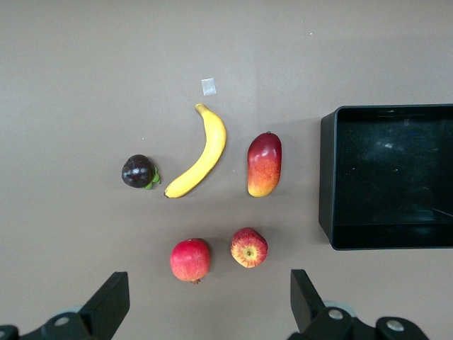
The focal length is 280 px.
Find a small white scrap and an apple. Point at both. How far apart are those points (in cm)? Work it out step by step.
Small white scrap: at (208, 84), depth ~ 52.3 cm
Apple: at (249, 246), depth ~ 50.4 cm
Gap in the image plane ~ 31.2 cm
Depth gap = 52.3 - 50.4 = 1.9 cm
Total distance = sqrt(gap in the image plane**2 + depth gap**2) = sqrt(31.2**2 + 1.9**2) = 31.3 cm
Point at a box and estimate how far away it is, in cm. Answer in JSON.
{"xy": [386, 170], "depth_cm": 54.1}
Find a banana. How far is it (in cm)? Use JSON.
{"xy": [189, 180], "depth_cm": 51.6}
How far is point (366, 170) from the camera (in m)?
0.54
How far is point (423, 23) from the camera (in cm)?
50.2
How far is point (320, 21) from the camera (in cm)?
50.4
